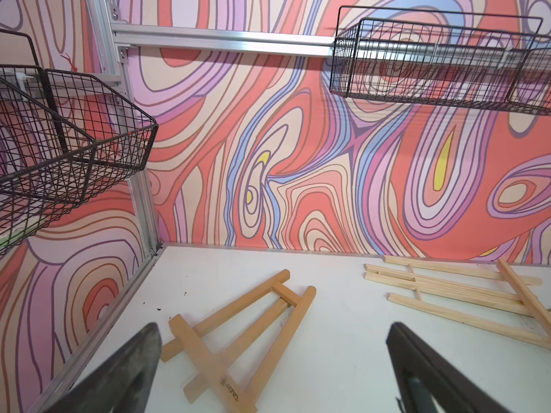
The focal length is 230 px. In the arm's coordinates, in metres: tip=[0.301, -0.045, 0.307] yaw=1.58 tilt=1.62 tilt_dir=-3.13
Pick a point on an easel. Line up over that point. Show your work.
Easel: pixel (239, 400)
Going straight down, the gripper lands: below the image
Offset right in the image ~ -0.028 m
Offset up in the image ~ 0.108 m
Image right, in the arm's axes = (cos(yaw), sin(yaw)) = (cos(1.58), sin(1.58)) = (-0.009, 1.000)
Image up, in the arm's axes = (-sin(yaw), cos(yaw)) = (-1.000, -0.009)
Move = offset right * image right + offset up * image up = -0.028 * (-0.009, 1.000) + 0.108 * (-1.000, -0.009) = (-0.108, -0.029) m
New position = tip + move = (0.301, -0.045) + (-0.108, -0.029) = (0.193, -0.074) m
Distance to move = sqrt((-0.108)**2 + (-0.029)**2) = 0.112 m
Already lined up (within 0.02 m)? 0.112 >= 0.02, so no
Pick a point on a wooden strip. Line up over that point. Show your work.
Wooden strip: pixel (216, 320)
Going straight down, the gripper lands: below the image
Offset right in the image ~ -0.088 m
Offset up in the image ~ 0.241 m
Image right, in the arm's axes = (cos(yaw), sin(yaw)) = (cos(1.58), sin(1.58)) = (-0.009, 1.000)
Image up, in the arm's axes = (-sin(yaw), cos(yaw)) = (-1.000, -0.009)
Move = offset right * image right + offset up * image up = -0.088 * (-0.009, 1.000) + 0.241 * (-1.000, -0.009) = (-0.240, -0.090) m
New position = tip + move = (0.301, -0.045) + (-0.240, -0.090) = (0.061, -0.135) m
Distance to move = sqrt((-0.240)**2 + (-0.090)**2) = 0.256 m
Already lined up (within 0.02 m)? 0.256 >= 0.02, so no
